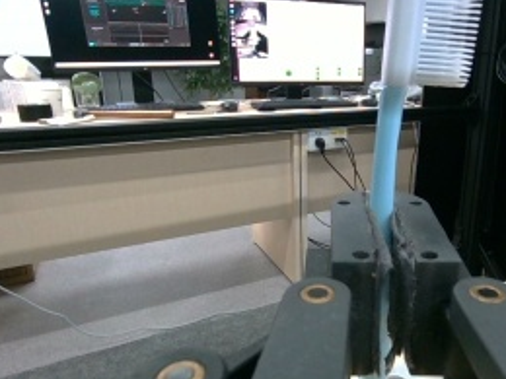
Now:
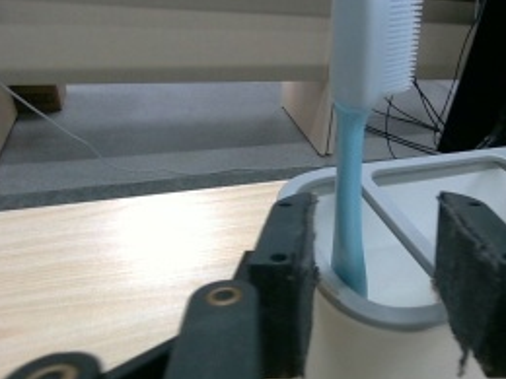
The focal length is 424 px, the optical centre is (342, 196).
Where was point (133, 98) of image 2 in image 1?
[107, 256]
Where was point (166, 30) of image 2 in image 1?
[137, 197]
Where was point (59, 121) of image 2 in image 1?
[32, 295]
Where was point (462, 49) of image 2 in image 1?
[411, 169]
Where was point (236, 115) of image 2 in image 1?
[210, 258]
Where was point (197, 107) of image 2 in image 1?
[171, 256]
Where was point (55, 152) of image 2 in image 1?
[28, 327]
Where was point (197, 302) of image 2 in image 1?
on the gripper
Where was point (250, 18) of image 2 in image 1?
[214, 175]
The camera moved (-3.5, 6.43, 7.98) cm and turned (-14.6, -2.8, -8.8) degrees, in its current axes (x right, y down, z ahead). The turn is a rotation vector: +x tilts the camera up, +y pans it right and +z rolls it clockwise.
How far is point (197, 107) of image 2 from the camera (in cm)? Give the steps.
Same point in image 1: (171, 256)
Lens distortion: small
With the camera's turn undone = (171, 256) rotated by (14.6, 2.8, 8.8) degrees = (195, 123)
Disparity in y = 123 - 107 = 16 px
Pixels from centre = 123 - 196 = -73 px
Depth = (focal length * move down - pixels from centre * move ahead) / disparity = (424 * 6.43 - (-73) * 7.98) / 16 = (2726.32 - (-582.54)) / 16 = 3308.86 / 16 = 206.8 cm
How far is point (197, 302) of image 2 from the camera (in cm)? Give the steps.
Same point in image 1: it moves with the camera, so can't triangulate
Estimated depth ≈ 6.6 cm
